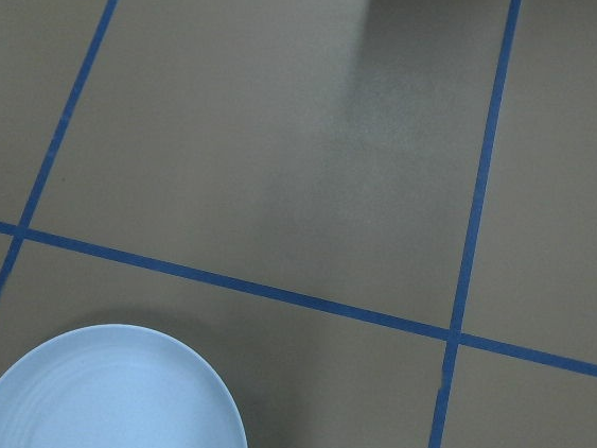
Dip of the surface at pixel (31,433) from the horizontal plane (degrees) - 14 deg
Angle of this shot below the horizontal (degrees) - 76 deg
